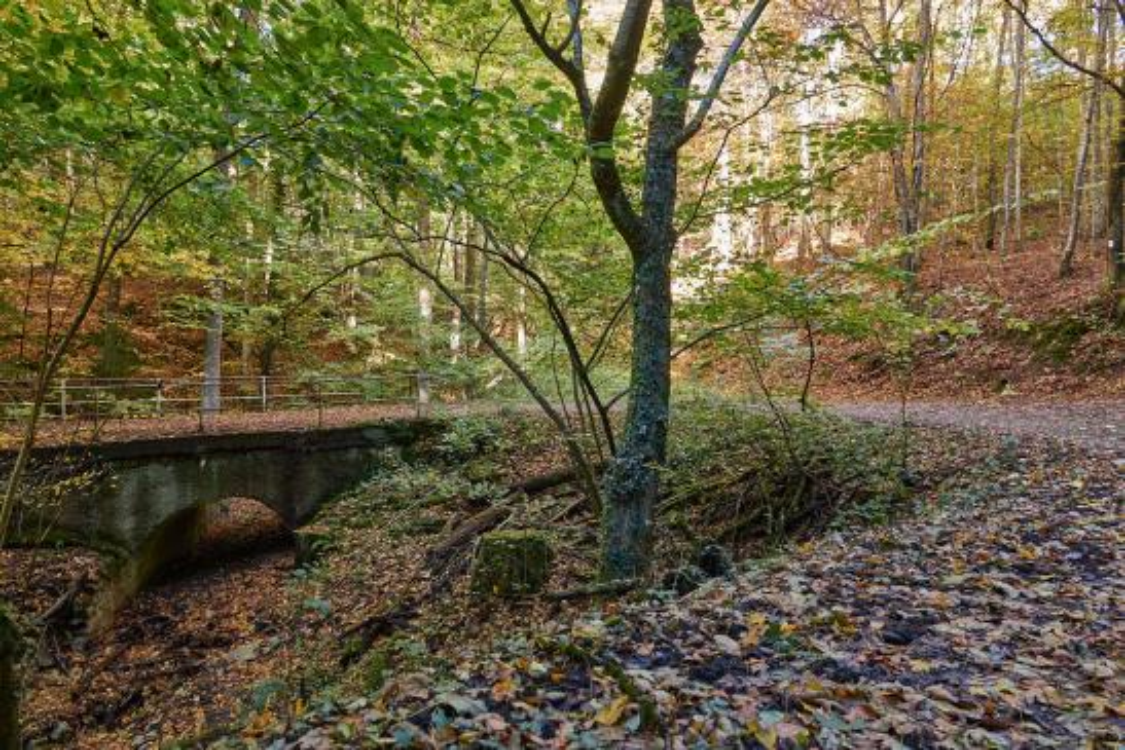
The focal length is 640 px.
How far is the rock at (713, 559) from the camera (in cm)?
538.3
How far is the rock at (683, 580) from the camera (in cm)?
502.9
